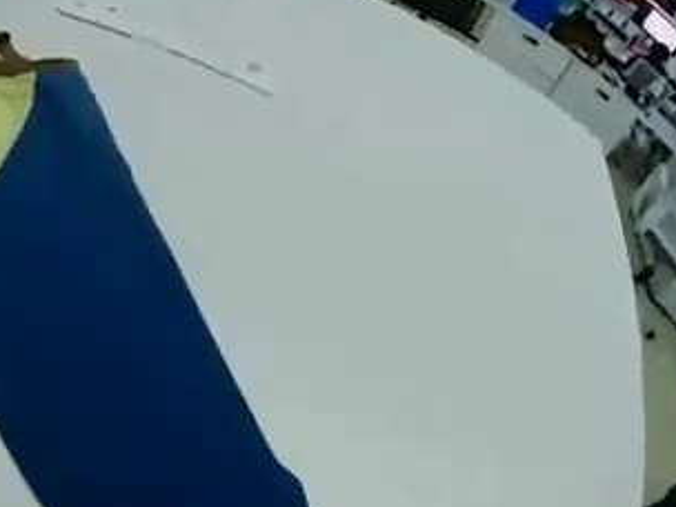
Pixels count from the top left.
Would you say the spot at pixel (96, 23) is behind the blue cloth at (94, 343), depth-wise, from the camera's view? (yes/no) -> yes
